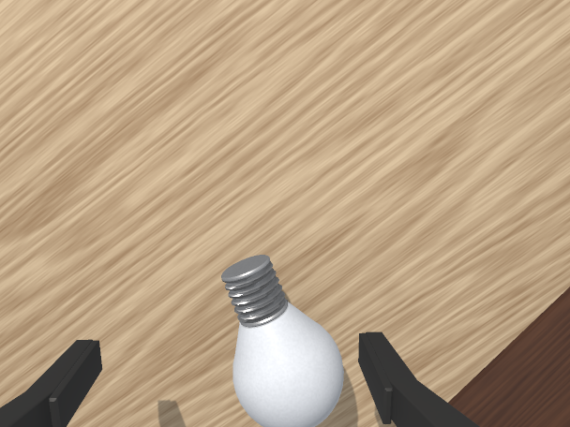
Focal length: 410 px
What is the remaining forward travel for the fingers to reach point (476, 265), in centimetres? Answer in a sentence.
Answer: The along-axis distance from the fingertips to point (476, 265) works out to 3.1cm.
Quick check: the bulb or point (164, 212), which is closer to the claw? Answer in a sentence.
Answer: Of the bulb and point (164, 212), the manipulator's fingertips sit nearer to the bulb.
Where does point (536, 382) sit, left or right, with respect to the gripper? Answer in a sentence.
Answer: Aligning the TCP with point (536, 382) requires a shift to the right.
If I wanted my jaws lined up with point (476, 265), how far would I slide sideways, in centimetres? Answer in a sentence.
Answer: The off-center distance of point (476, 265) from the gripper centerline is 8.6cm right.
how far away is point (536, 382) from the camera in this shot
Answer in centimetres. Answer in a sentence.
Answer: The distance between the lens and point (536, 382) is 15.2cm.
